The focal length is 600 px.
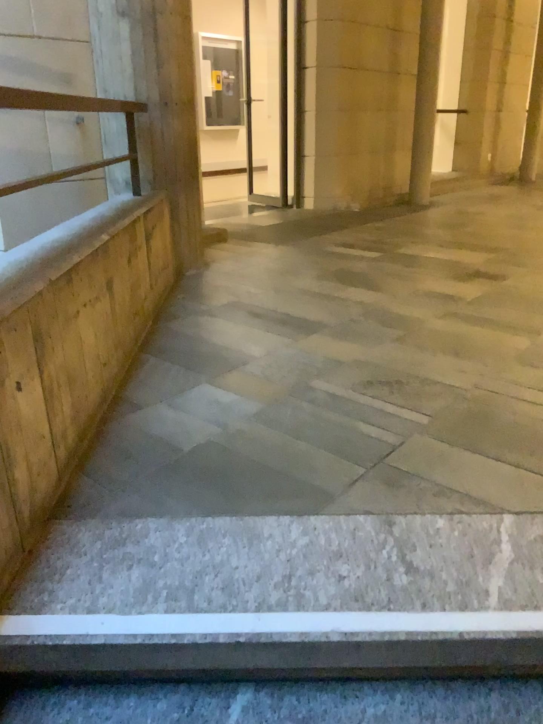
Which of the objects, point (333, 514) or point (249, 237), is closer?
point (333, 514)

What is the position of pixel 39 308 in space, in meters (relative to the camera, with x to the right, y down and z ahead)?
(-0.55, -0.11, 1.43)

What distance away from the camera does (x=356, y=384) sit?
82.8 inches

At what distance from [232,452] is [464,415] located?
2.46 feet

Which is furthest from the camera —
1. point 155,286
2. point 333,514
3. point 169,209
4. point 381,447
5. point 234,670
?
point 169,209

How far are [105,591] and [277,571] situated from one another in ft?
1.15

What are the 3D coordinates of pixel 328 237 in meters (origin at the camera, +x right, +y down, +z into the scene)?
(0.45, -0.92, 4.72)

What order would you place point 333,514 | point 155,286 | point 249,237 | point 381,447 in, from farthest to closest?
point 249,237, point 155,286, point 381,447, point 333,514

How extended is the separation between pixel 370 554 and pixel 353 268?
2.62 metres

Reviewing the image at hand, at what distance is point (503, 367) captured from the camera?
226cm

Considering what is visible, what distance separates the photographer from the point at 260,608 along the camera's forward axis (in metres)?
1.14

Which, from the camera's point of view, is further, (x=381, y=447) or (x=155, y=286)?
(x=155, y=286)

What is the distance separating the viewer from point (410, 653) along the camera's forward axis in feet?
3.65

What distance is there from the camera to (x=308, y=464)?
64.4 inches

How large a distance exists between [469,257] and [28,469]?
342 centimetres

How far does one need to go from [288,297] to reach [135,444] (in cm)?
155

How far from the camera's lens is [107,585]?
122cm

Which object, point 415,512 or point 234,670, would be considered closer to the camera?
point 234,670

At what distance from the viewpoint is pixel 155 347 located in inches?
96.3

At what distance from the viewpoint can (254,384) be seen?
6.91 feet

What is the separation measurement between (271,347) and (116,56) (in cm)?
188

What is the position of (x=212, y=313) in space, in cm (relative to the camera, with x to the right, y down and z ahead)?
(-27, -19, 284)

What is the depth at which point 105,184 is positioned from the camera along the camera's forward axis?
3.57 metres
